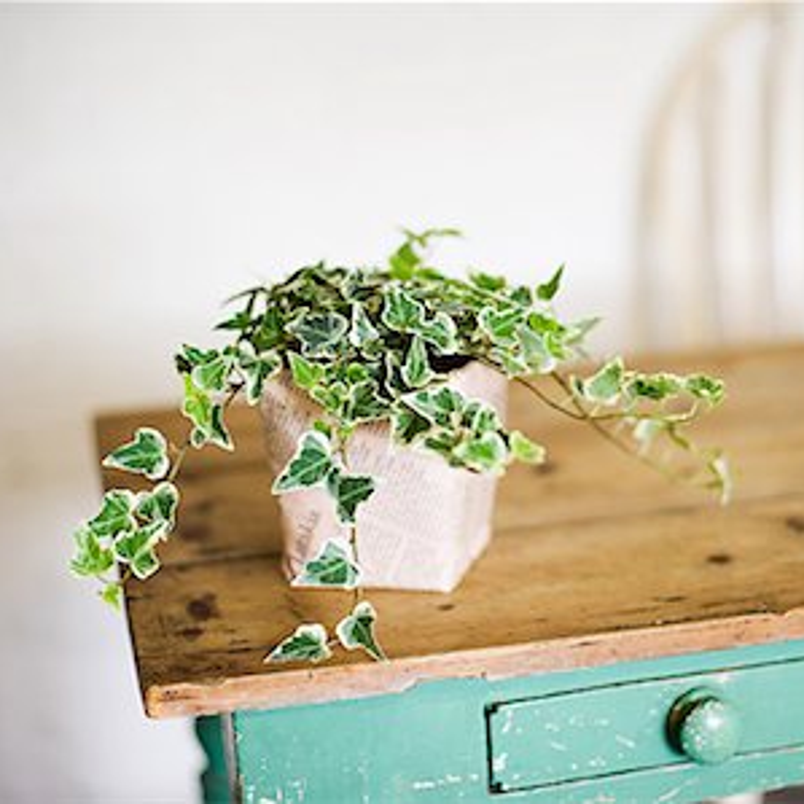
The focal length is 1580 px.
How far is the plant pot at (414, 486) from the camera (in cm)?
109.6
